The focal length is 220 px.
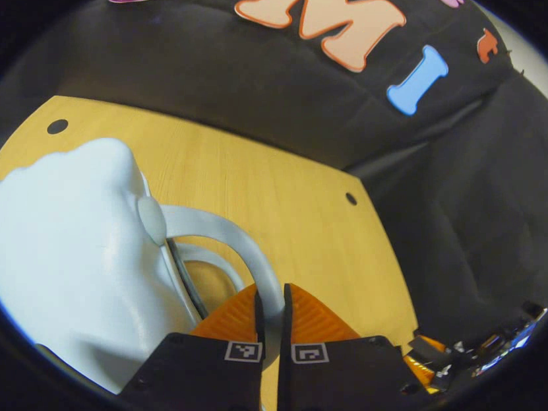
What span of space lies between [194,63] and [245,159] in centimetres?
28.9

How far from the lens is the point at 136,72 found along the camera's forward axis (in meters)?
0.29

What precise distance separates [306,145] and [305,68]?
264 millimetres

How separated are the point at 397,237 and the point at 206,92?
798 mm

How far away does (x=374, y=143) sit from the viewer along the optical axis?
592 millimetres

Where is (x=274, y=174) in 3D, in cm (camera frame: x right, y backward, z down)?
(0.0, -52.4, -8.8)

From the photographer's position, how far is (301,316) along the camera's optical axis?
99mm

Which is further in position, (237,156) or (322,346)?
(237,156)

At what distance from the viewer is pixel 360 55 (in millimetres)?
330

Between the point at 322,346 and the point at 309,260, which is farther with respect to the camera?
the point at 309,260

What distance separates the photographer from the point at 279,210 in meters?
0.46

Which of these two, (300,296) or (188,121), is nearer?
(300,296)

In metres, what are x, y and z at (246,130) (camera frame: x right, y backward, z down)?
(-0.073, -0.515, -0.222)

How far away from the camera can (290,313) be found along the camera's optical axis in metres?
0.10

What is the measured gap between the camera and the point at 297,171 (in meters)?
0.59

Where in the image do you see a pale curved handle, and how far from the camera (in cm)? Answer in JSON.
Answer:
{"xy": [227, 232], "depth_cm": 13.7}

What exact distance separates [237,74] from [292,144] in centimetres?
28.2

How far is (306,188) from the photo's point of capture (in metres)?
0.57

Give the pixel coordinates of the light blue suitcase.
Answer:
(76, 262)
